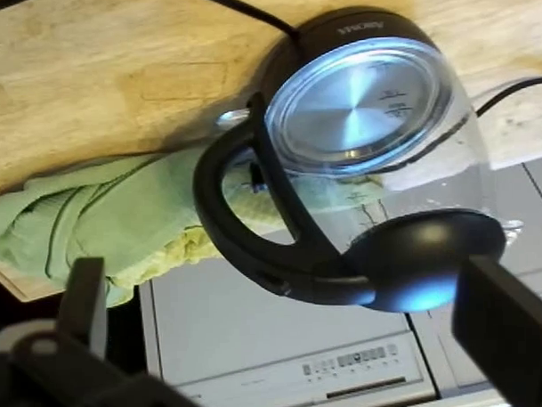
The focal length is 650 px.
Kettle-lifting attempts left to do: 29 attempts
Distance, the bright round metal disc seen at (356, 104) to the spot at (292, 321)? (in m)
About 1.249 meters
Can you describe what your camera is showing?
A clear electric kettle with a black handle is on a wooden counter beside some crumpled cloths, with a white appliance below the counter.
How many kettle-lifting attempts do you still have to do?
29 attempts
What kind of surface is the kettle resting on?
It is resting on a light wooden countertop.
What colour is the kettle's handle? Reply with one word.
Black
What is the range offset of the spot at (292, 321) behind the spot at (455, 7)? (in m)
About 1.180 meters
